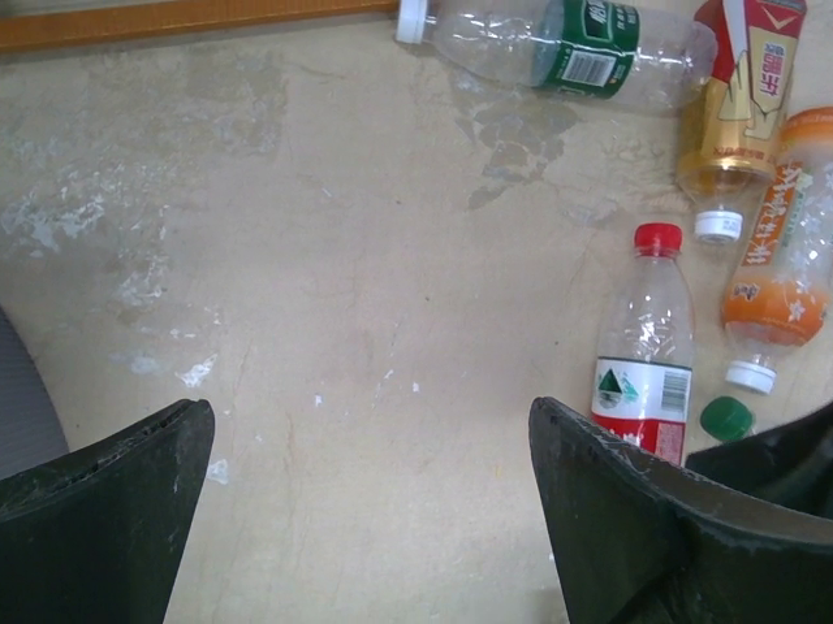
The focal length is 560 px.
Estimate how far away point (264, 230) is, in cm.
40.6
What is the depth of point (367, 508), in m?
0.41
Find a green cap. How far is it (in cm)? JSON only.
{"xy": [728, 416], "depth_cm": 39.5}
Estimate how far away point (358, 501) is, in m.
0.40
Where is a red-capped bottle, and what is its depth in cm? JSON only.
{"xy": [647, 345], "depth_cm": 37.9}
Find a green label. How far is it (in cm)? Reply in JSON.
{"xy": [594, 61], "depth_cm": 38.4}
